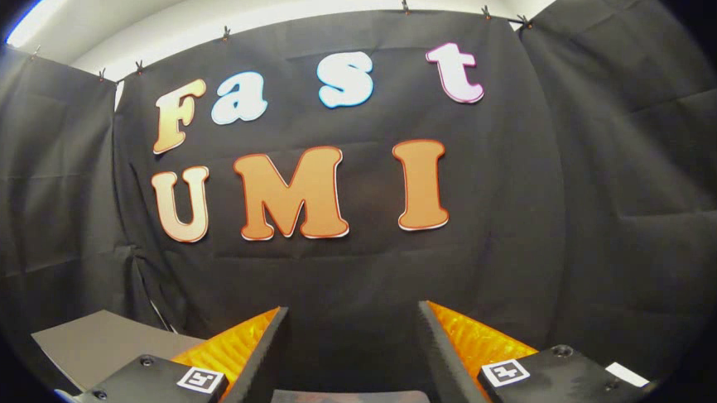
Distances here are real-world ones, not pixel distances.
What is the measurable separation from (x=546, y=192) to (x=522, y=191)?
4.86 inches

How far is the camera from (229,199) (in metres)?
0.943

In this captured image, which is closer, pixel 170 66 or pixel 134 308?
pixel 134 308

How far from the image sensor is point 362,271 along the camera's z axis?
0.913 m

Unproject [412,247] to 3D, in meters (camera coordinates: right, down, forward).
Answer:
(0.184, 0.177, 0.896)

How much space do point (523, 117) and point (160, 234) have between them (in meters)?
1.661

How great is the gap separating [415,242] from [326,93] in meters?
0.688

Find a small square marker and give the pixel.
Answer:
(202, 380)

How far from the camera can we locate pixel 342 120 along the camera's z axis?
909 millimetres

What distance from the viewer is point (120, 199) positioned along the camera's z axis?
0.950 metres

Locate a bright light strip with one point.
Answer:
(38, 16)

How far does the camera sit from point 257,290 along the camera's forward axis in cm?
96.1

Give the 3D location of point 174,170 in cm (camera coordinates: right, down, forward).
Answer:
(-79.2, -15.3, 97.0)

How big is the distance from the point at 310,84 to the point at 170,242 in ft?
3.212

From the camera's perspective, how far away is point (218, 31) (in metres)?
1.014

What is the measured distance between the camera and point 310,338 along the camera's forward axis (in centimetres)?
95.1

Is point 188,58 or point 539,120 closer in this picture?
point 539,120

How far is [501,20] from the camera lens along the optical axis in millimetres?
892
